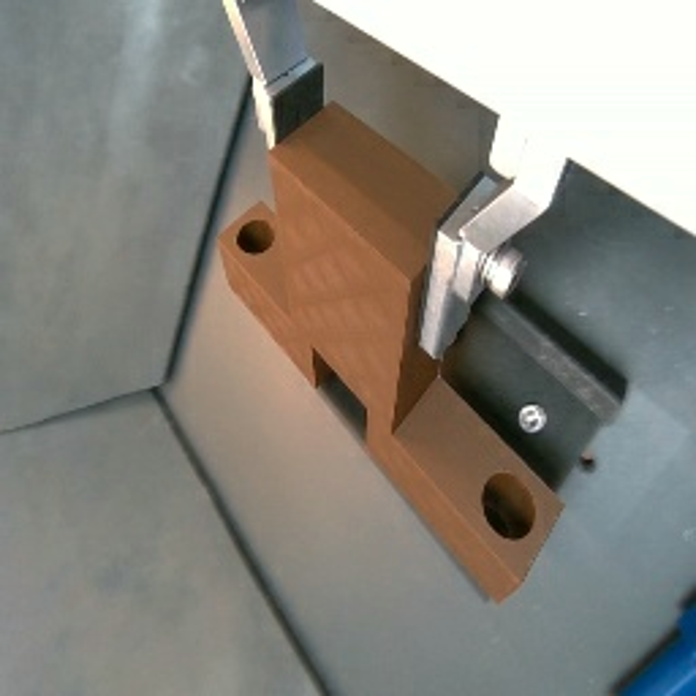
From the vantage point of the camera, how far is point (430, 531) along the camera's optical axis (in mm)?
236

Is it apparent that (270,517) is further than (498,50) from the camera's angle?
Yes

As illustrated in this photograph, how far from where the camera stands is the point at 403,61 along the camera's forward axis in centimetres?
23.1

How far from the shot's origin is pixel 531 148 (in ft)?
0.285

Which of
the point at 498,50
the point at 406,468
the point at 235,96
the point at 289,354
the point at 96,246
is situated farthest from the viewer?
the point at 96,246

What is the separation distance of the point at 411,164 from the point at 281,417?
197mm

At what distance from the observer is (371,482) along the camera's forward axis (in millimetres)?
259

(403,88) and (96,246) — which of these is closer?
(403,88)

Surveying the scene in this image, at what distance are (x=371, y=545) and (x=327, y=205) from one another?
0.185 metres

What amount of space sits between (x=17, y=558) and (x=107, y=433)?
9.3 centimetres

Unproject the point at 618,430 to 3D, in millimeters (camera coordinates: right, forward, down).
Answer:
(120, 181, 27)

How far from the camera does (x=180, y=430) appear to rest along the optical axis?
37.3 centimetres

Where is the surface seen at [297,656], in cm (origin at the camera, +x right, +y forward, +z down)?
(-3.0, 29.4, 16.2)

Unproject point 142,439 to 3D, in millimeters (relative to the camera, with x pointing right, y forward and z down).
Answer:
(-172, 368, 60)

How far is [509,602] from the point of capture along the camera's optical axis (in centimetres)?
21.3

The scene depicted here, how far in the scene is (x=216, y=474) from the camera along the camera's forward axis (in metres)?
0.347

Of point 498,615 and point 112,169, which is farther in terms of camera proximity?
point 112,169

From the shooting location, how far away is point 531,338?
154 millimetres

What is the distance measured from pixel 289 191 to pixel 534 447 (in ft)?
0.469

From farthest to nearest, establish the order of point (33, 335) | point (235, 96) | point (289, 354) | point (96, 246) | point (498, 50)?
point (33, 335) > point (96, 246) > point (235, 96) > point (289, 354) > point (498, 50)

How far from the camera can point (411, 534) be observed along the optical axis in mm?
244

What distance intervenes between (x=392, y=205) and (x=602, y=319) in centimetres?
11.7

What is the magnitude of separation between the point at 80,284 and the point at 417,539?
11.59 inches
